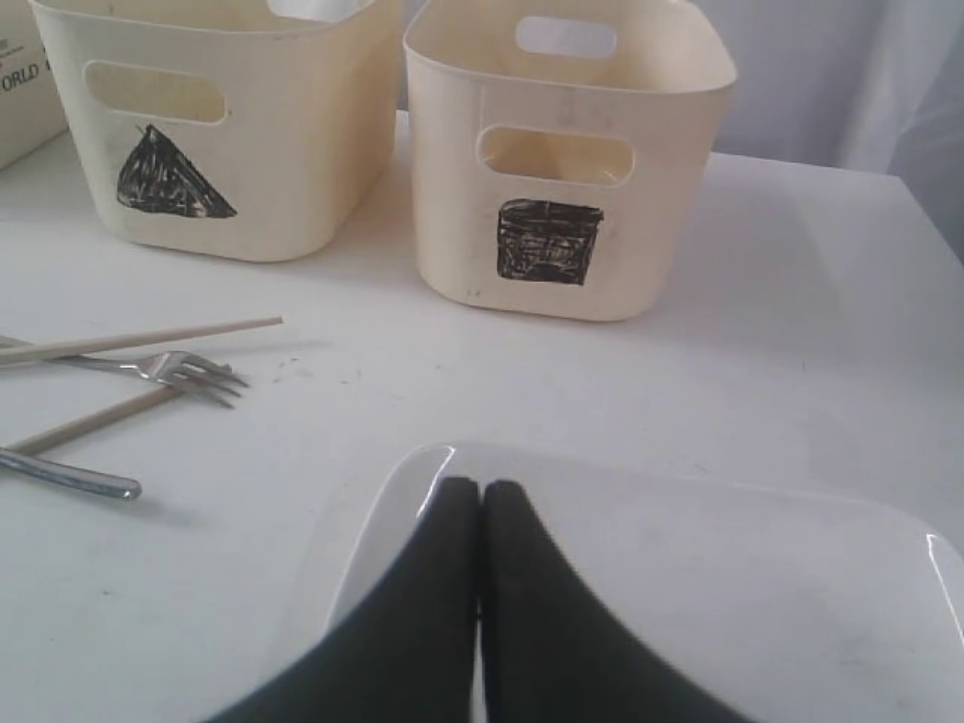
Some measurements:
To tow the white plate at (808, 606) further from the centre of the photo, which side of it should the rope be tied to, left or right? -> right
Want the white plate at (808, 606) farther from the image centre? Push it from which side, left or right? -> left
